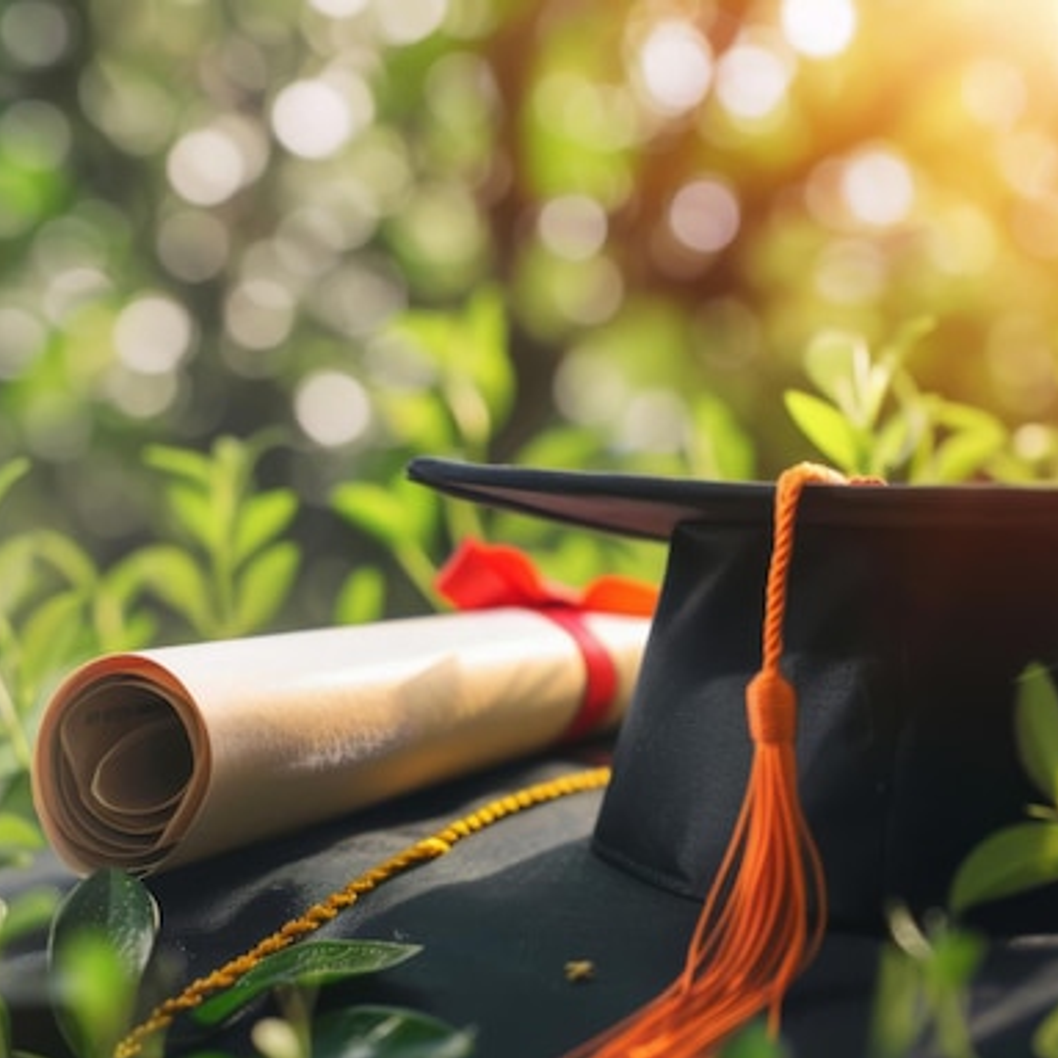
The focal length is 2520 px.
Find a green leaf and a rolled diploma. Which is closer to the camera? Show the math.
Green leaf: at (305, 970), depth ~ 66.7 cm
Rolled diploma: at (299, 730), depth ~ 78.2 cm
Compare the depths: 66.7 < 78.2
Closer to the camera: green leaf
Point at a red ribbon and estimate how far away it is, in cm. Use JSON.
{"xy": [556, 606], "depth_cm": 101.0}
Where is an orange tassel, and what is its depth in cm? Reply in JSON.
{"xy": [736, 907], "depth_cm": 70.5}
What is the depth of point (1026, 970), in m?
0.680
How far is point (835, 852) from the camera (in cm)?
72.3
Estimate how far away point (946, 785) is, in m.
0.719
